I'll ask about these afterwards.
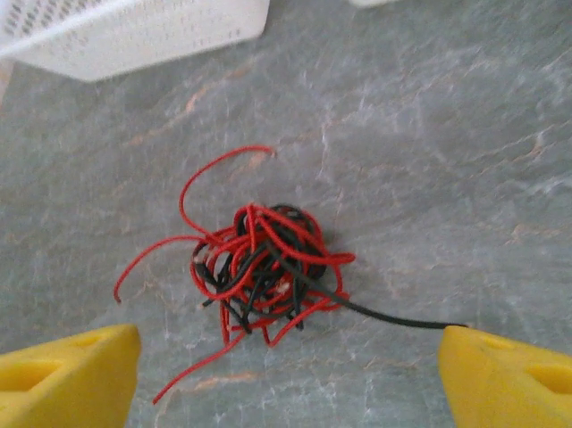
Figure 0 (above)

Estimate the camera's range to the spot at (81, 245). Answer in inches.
I'd say 14.7 inches.
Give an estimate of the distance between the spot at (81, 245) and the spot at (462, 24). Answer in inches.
16.0 inches
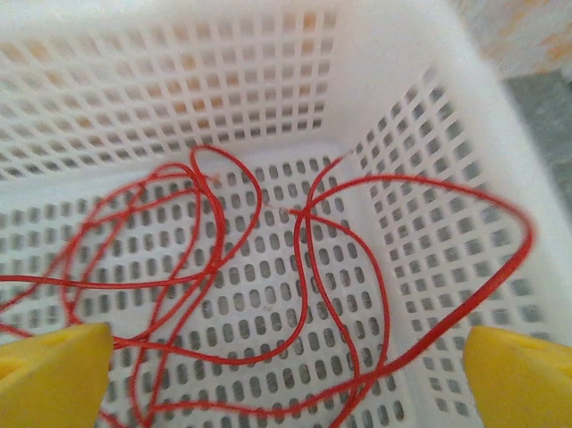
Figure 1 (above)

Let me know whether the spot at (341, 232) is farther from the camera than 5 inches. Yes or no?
yes
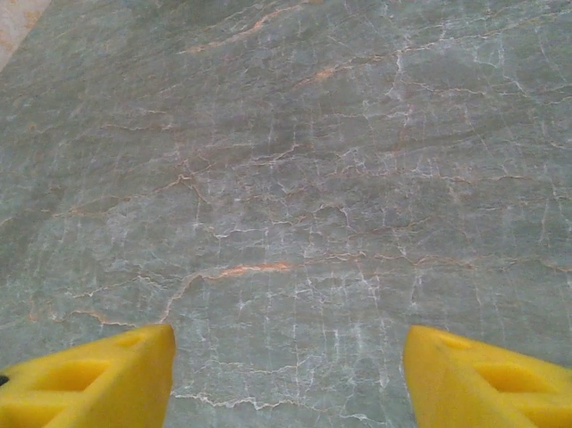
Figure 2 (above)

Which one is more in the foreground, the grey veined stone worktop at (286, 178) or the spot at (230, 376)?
That's the spot at (230, 376).
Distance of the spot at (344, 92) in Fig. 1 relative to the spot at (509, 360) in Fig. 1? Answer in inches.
Approximately 6.8 inches.
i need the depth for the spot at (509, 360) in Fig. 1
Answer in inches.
3.0 inches or so.
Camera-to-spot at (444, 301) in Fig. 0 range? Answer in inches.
Close to 7.9 inches.
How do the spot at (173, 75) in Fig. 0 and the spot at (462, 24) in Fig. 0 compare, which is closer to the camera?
The spot at (462, 24) in Fig. 0, by the look of it.
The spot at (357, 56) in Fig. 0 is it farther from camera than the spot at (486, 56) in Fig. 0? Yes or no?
yes
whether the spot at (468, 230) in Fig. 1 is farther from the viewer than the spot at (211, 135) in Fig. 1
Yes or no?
no
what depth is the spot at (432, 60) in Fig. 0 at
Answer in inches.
Approximately 9.6 inches.
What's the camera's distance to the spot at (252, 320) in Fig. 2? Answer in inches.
It's about 9.0 inches away.
